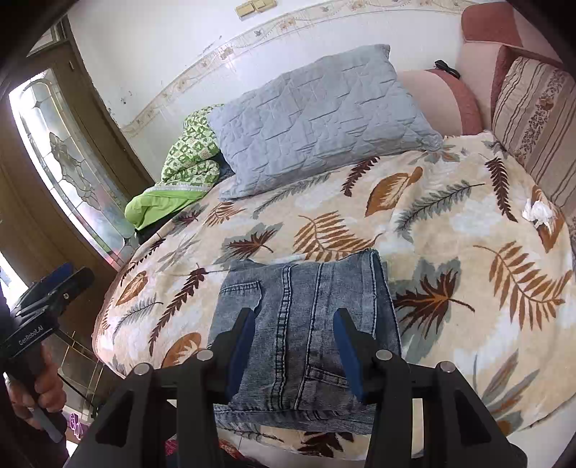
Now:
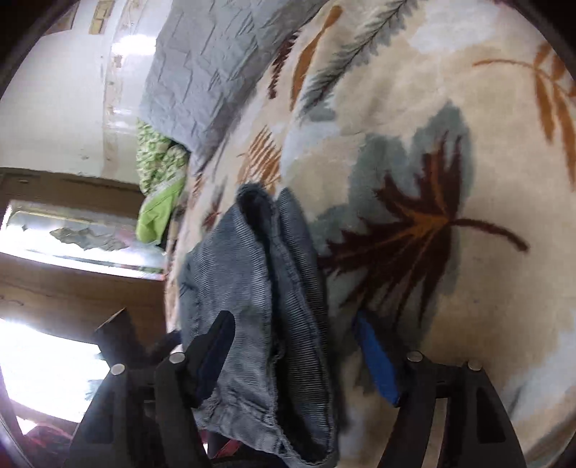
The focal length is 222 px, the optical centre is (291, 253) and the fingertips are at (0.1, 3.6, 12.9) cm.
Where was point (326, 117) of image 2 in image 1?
[409, 240]
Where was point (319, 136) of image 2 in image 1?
[406, 247]
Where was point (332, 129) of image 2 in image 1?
[412, 247]
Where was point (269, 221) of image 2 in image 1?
[379, 273]
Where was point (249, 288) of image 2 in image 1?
[360, 300]
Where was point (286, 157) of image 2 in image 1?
[389, 247]
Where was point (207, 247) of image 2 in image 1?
[335, 268]
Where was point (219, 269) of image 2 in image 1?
[341, 284]
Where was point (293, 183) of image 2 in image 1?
[389, 261]
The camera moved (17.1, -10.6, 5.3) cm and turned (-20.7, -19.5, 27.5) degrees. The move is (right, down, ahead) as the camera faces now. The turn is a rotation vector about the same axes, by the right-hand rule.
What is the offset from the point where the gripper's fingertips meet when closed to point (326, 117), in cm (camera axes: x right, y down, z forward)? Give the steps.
In image 1: (409, 240)
Lens distortion: too large to triangulate
Depth ~ 12.3 cm
Right of the camera ~ 2.2 cm
Down from the camera ~ -8.8 cm
From the fingertips = (right, down, depth) - fingertips = (2.2, -8.8, 12.3) - (0.1, 3.6, 12.9) = (2.1, -12.4, -0.6) cm
Would the fingertips close on that exact spot? no
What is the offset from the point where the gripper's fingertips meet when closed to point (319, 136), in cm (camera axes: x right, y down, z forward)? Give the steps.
In image 1: (406, 247)
Lens distortion: too large to triangulate
Depth ~ 12.2 cm
Right of the camera ~ 1.7 cm
Down from the camera ~ -7.3 cm
From the fingertips = (right, down, depth) - fingertips = (1.7, -7.3, 12.2) - (0.1, 3.6, 12.9) = (1.6, -10.9, -0.7) cm
Would the fingertips close on that exact spot? no
